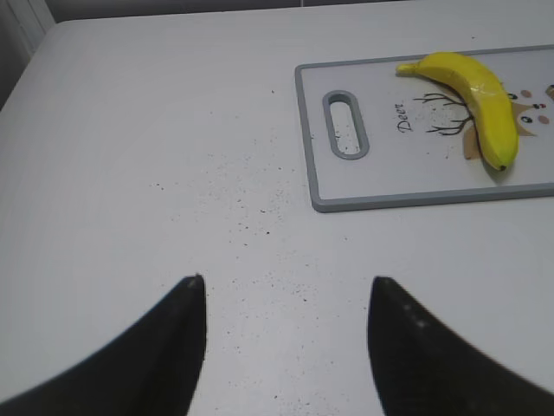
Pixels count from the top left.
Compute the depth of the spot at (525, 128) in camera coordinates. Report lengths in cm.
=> approximately 45.4 centimeters
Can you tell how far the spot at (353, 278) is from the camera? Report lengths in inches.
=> approximately 14.2 inches
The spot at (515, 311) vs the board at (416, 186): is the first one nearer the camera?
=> yes
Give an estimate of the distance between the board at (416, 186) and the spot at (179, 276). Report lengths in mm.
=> approximately 237 millimeters
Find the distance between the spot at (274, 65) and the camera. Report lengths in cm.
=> approximately 55.5 centimeters
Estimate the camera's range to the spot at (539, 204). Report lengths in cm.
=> approximately 40.0 centimeters
